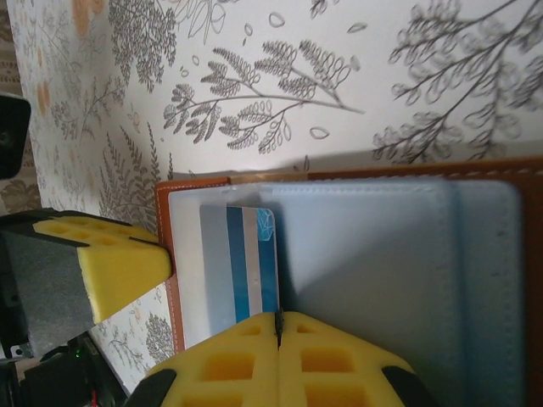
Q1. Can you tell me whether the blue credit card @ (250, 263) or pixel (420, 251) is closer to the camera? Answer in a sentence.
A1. Depth-wise, of the blue credit card @ (250, 263) and pixel (420, 251), the nearer is pixel (420, 251).

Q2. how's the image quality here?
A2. a bit soft and dim

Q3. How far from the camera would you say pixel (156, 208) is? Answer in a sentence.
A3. Seen from the camera, pixel (156, 208) lies at a depth of 0.166 meters.

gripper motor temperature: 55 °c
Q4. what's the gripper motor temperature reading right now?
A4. the gripper motor is reading 55 °c.

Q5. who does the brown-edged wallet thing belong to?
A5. i can't tell who owns it from the photo.

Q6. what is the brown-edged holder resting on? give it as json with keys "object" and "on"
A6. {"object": "brown-edged holder", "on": "white surface with a leafy plant print"}

